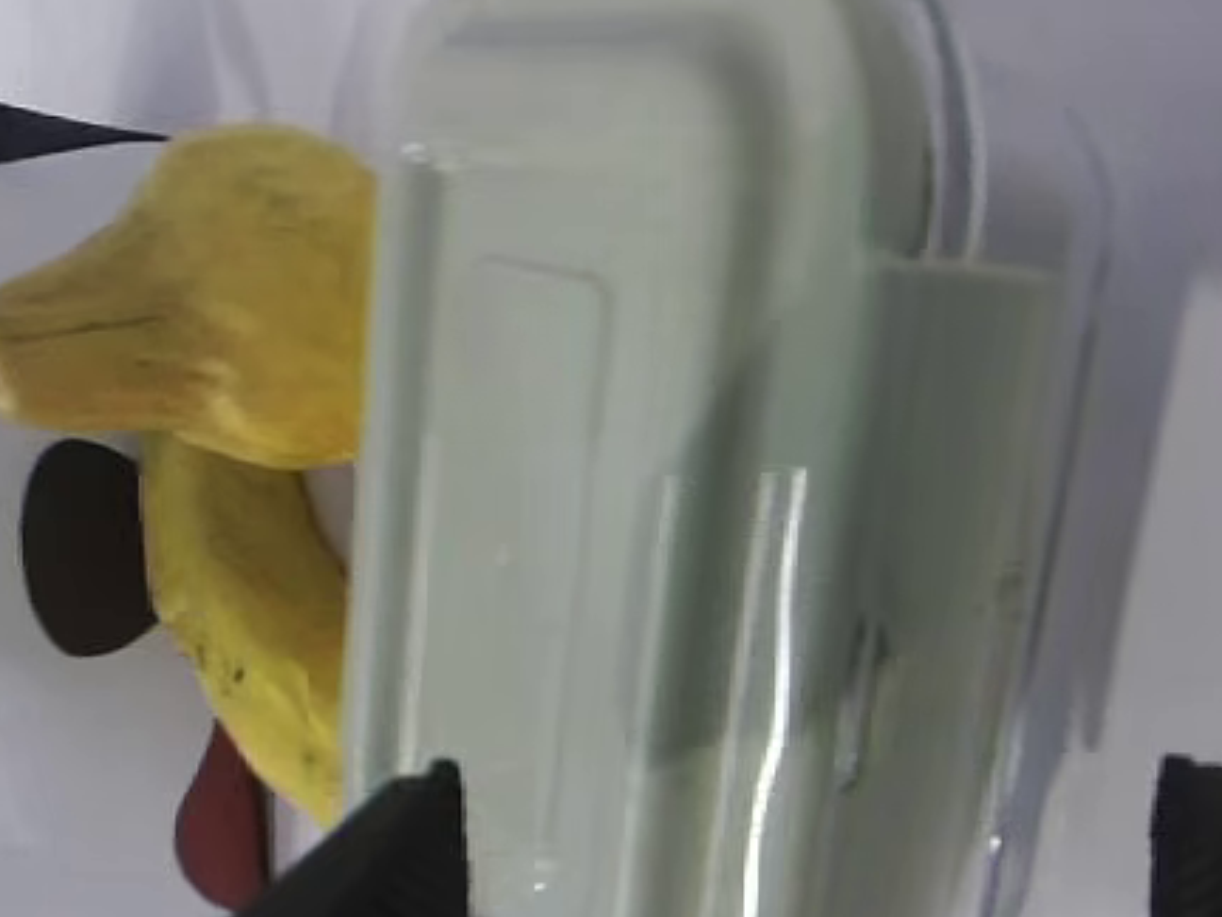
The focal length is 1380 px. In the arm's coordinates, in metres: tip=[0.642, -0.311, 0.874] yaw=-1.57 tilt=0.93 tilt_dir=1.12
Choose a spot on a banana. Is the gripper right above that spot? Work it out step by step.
Banana: at (205, 321)
Spot straight below the gripper: (1218, 750)
Offset right in the picture ≈ -0.179 m
Offset up in the picture ≈ 0.060 m
Picture right, in the arm's axes = (cos(yaw), sin(yaw)) = (cos(-1.57), sin(-1.57)) = (0.001, -1.000)
Picture up, in the arm's axes = (-sin(yaw), cos(yaw)) = (1.000, 0.001)
Move = offset right * picture right + offset up * picture up = -0.179 * (0.001, -1.000) + 0.060 * (1.000, 0.001) = (0.060, 0.179) m
New position = tip + move = (0.642, -0.311) + (0.060, 0.179) = (0.702, -0.132) m
Distance to move = sqrt(0.060^2 + 0.179^2) = 0.189 m
Lined up (within 0.02 m)? 0.189 >= 0.02, so no
